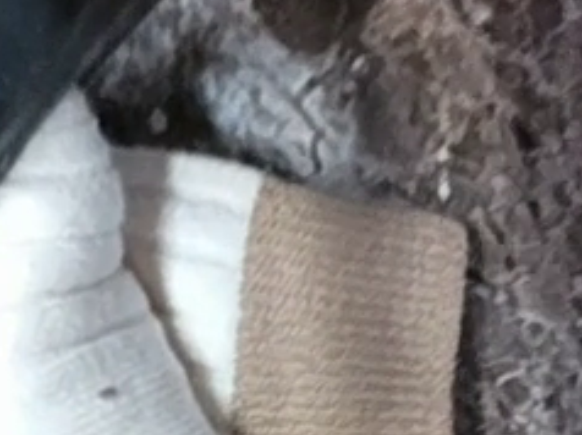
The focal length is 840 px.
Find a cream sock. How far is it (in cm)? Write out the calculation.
Position in the image: (309, 306)
Edge pixels: (220, 428), (460, 298)
Size in pixels = √((460 - 220)² + (428 - 298)²) = 273 px
True size ≈ 3.5 cm
Depth = focal length × true size / size in pixels = 840 × 3.5 / 273 = 10.8 cm
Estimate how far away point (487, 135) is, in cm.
10.8
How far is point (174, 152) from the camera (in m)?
0.102
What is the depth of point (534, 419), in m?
0.113
